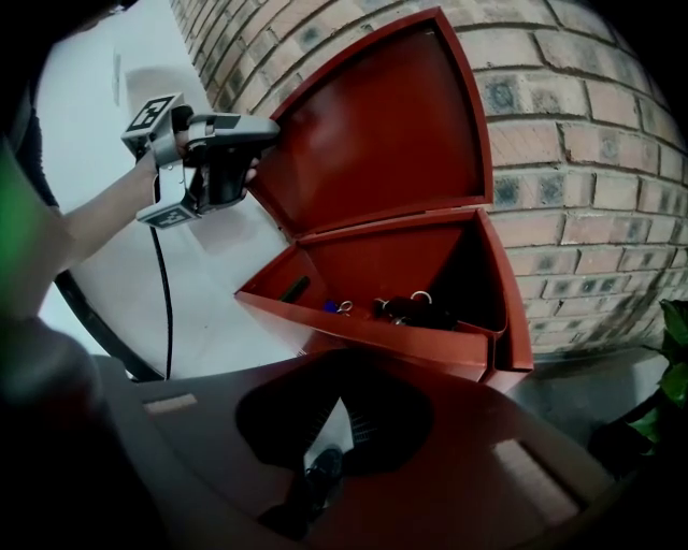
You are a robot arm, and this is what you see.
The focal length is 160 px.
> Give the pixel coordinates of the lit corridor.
I can't tell, because I don't see any lit corridor.
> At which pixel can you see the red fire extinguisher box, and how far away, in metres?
(378,343), 0.10 m
